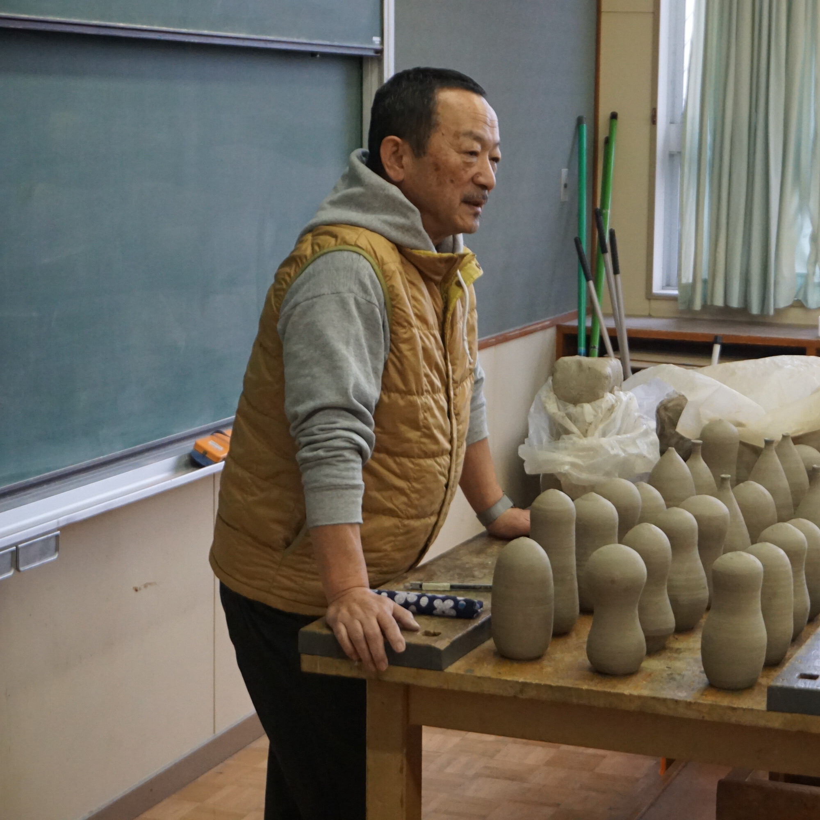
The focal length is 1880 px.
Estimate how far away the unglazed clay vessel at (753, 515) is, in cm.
324.7
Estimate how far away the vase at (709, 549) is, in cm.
297.9
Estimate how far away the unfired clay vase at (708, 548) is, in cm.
297.9
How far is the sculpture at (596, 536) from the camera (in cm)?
295.0
